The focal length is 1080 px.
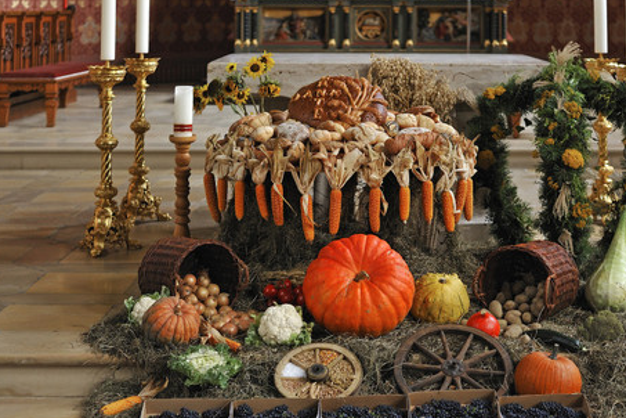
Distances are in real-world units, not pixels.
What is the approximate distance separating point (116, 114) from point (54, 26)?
1516mm

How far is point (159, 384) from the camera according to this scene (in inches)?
159

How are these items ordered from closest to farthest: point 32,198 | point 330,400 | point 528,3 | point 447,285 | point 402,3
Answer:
1. point 330,400
2. point 447,285
3. point 32,198
4. point 402,3
5. point 528,3

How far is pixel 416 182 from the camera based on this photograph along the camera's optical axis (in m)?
5.15

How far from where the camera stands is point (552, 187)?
515 centimetres

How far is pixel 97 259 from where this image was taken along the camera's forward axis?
232 inches

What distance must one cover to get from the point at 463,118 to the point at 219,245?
354cm

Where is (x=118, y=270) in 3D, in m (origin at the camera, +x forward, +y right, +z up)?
(5.63, -1.01, -0.32)

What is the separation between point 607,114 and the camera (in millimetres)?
5339

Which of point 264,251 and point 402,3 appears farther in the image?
point 402,3

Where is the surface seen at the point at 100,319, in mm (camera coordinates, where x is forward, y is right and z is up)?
(4726, -927, -480)

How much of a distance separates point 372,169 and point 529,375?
4.50ft

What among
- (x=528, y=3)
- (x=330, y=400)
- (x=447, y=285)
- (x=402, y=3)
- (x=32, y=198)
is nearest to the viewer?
(x=330, y=400)

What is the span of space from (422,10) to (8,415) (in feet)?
29.9

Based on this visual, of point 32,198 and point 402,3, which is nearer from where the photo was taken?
point 32,198

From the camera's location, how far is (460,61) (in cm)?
753

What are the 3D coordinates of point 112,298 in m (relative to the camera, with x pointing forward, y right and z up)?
(5.09, -0.94, -0.42)

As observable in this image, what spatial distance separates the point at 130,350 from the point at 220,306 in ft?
1.88

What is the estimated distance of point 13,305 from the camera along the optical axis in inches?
196

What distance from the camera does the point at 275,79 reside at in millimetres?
7244

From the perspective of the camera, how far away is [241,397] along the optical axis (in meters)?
3.91

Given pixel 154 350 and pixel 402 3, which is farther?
pixel 402 3

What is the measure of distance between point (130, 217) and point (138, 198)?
307 millimetres
